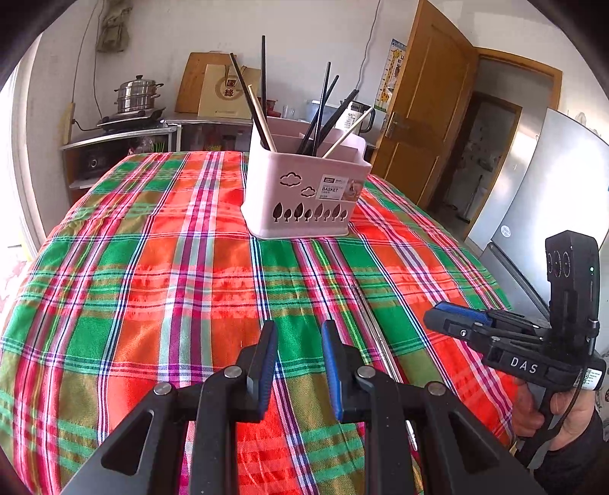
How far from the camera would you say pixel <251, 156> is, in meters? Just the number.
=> 0.277
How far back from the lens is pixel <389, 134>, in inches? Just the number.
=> 47.2
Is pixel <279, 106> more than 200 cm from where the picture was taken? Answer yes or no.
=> No
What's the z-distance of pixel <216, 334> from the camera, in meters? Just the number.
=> 0.172
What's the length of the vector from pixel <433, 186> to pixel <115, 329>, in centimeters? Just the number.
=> 212.7
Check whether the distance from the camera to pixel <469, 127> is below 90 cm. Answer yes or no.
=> No
